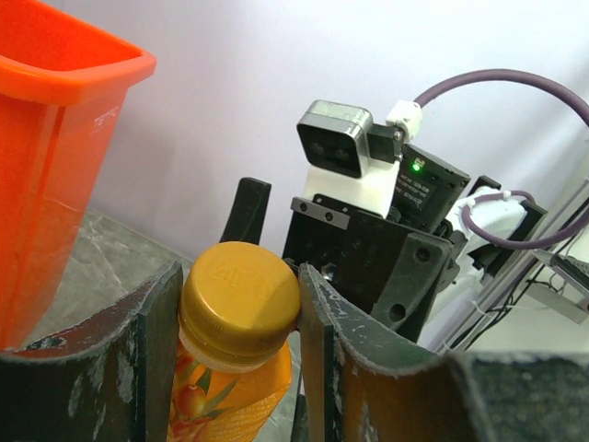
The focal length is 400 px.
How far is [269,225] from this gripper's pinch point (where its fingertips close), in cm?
69.8

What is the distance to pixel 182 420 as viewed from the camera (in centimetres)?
13.5

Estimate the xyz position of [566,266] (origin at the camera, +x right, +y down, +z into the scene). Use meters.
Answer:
(0.440, 0.074, 0.681)

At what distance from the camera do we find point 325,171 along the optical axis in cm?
27.2

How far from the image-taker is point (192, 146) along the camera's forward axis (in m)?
0.80

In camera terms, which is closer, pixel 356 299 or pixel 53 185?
pixel 356 299

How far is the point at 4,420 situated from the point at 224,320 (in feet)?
0.25

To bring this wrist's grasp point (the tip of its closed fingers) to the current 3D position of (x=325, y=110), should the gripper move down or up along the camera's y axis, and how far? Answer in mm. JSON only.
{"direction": "up", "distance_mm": 87}

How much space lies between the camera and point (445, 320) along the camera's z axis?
0.87 metres

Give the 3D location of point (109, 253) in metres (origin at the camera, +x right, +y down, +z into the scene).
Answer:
(-0.347, 0.061, 0.717)

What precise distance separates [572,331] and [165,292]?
1.01 m

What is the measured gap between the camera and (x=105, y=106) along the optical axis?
0.39m

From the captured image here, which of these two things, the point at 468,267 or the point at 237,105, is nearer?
the point at 468,267

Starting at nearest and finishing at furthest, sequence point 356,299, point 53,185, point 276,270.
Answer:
point 276,270
point 356,299
point 53,185

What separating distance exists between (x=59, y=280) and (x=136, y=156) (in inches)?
13.75

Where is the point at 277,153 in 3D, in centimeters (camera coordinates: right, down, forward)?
(-3.5, -13.4, 78.8)

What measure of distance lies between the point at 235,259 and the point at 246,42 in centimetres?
67.9

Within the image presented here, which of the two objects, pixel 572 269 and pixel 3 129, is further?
pixel 572 269

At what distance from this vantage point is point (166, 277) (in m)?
0.12

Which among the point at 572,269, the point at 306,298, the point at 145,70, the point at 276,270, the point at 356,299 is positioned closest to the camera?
the point at 306,298

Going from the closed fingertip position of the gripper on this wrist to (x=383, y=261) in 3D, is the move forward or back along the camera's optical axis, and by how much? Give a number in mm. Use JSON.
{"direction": "forward", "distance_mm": 93}

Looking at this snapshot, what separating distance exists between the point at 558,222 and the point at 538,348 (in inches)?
12.32

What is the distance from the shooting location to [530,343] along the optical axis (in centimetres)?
90.2

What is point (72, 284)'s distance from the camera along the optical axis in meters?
0.61

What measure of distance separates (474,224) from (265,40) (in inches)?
19.65

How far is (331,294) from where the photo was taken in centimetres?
11.1

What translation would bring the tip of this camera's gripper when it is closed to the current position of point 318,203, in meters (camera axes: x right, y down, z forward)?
(0.035, -0.030, 0.124)
